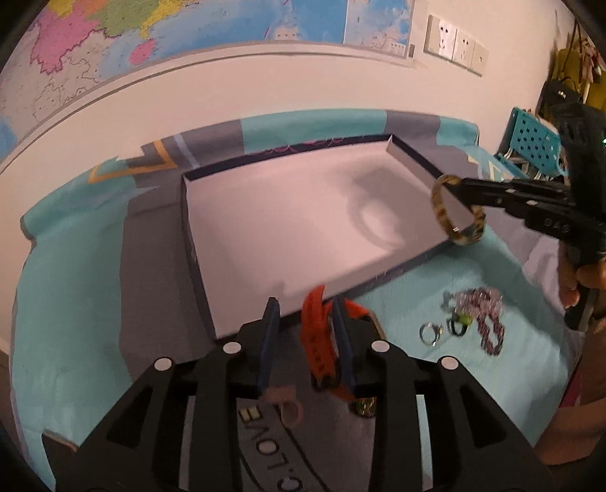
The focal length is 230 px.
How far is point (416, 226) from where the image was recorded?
9.12 inches

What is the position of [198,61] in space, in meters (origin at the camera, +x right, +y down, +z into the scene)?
(-0.133, -0.229, 0.201)

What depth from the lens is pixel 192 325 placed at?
153 millimetres

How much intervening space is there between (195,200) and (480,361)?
32.6 centimetres

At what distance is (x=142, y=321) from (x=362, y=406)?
177 millimetres

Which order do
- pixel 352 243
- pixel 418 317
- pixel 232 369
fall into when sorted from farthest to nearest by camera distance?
pixel 352 243 > pixel 418 317 > pixel 232 369

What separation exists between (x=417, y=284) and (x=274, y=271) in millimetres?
126

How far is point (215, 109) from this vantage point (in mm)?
262

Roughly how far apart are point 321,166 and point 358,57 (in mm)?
205

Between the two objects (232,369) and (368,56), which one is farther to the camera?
(368,56)

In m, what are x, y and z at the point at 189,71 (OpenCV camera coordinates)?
(-0.145, -0.218, 0.206)

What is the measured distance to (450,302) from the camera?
6.97 inches

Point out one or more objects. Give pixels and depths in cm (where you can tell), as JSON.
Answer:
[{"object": "shallow white box", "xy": [288, 227], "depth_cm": 21.6}, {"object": "teal-and-grey cloth", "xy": [68, 303]}]

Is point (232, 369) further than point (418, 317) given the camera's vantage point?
No

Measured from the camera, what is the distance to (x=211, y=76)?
0.22 meters

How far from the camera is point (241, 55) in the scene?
0.717 ft

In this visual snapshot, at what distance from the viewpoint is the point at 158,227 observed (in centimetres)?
20.7

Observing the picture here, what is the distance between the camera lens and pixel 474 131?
0.46 meters
